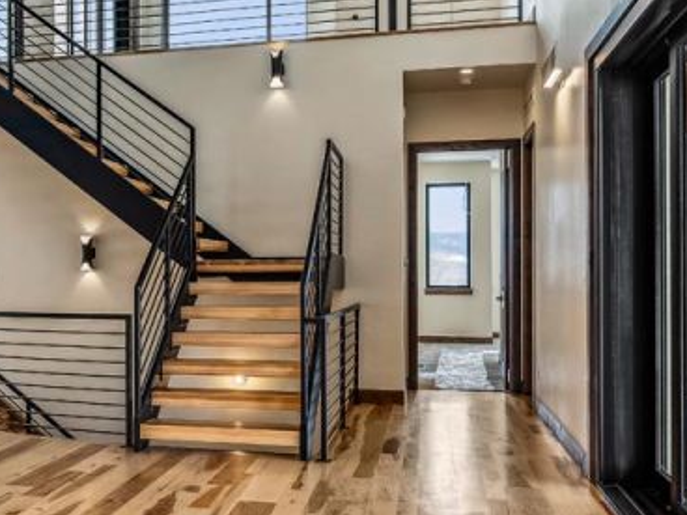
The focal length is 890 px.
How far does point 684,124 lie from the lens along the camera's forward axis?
3914 mm

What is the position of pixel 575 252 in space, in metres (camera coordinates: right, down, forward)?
(1.32, -0.02, 5.57)

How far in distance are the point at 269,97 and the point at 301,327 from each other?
3286 mm

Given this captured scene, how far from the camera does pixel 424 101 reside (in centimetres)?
910

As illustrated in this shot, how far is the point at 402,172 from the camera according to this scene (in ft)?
26.4

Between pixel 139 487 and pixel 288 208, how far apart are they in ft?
12.8

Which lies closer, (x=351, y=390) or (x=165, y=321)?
(x=165, y=321)

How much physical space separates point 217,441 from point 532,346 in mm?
3505

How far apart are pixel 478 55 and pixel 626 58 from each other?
3.35 metres

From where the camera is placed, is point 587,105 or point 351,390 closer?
point 587,105

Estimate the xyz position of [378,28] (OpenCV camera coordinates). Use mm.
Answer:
(283, -2173, 8697)

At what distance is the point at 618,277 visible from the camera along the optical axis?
4.71 meters

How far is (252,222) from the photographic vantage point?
8.14 m

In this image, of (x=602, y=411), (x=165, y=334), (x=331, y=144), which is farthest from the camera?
(x=331, y=144)

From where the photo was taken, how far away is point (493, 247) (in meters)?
14.2

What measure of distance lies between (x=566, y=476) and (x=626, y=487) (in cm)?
52

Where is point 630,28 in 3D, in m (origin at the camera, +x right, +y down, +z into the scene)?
(1.21, -0.99, 4.19)

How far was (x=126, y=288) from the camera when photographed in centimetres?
827

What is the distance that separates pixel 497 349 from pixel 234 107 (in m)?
6.54

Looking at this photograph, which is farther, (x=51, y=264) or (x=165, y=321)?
(x=51, y=264)

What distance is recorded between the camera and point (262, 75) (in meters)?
8.14

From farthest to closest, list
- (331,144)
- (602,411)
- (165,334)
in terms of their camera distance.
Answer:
1. (331,144)
2. (165,334)
3. (602,411)

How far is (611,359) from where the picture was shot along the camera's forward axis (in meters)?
4.73
